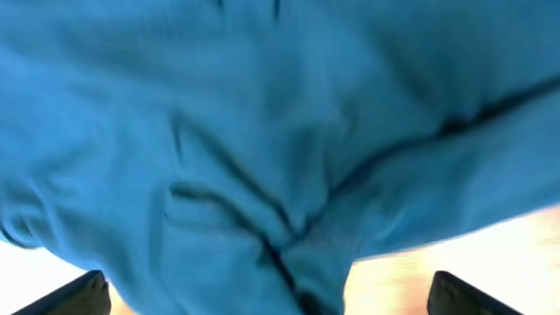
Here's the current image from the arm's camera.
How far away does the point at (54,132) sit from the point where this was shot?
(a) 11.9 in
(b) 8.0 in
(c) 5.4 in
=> b
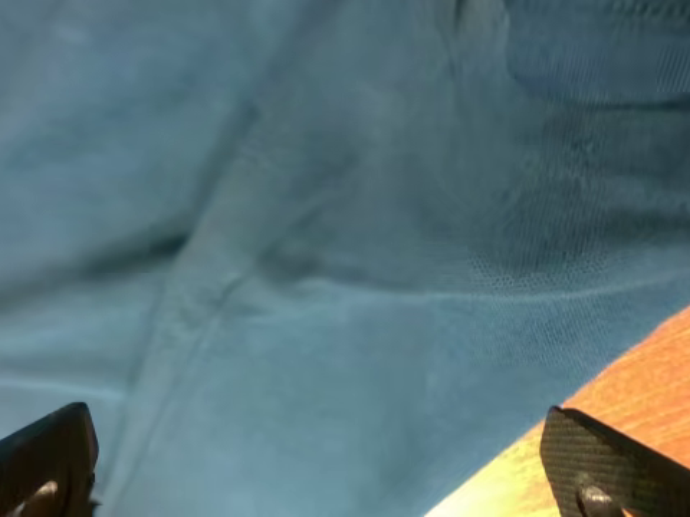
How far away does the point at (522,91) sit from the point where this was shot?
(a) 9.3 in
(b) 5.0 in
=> b
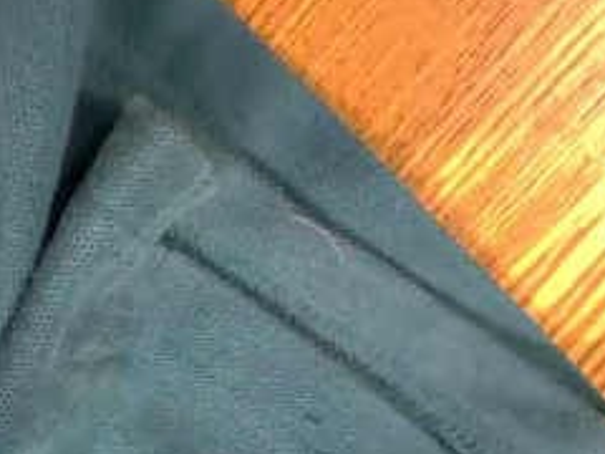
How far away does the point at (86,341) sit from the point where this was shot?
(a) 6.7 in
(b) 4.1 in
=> a
